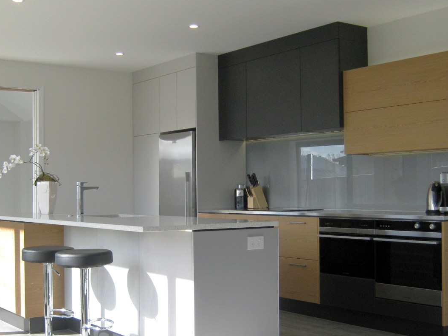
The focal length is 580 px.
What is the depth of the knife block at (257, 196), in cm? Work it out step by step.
Edges: (259, 185), (259, 208)
Actual size ≈ 25.4 cm
Apparent size = 208 − 185 = 23 px
Distance = focal length × actual size ÷ apparent size = 580 × 25.4 ÷ 23 = 640.5 cm
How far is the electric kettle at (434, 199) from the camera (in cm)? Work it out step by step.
Edges: (434, 181), (433, 213)
Actual size ≈ 24.4 cm
Apparent size = √((434 − 433)² + (213 − 181)²) = 32 px
Distance = focal length × actual size ÷ apparent size = 580 × 24.4 ÷ 32 = 442.2 cm
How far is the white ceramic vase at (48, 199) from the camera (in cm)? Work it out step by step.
Edges: (47, 181), (47, 214)
Actual size ≈ 28.1 cm
Apparent size = 214 − 181 = 33 px
Distance = focal length × actual size ÷ apparent size = 580 × 28.1 ÷ 33 = 493.9 cm
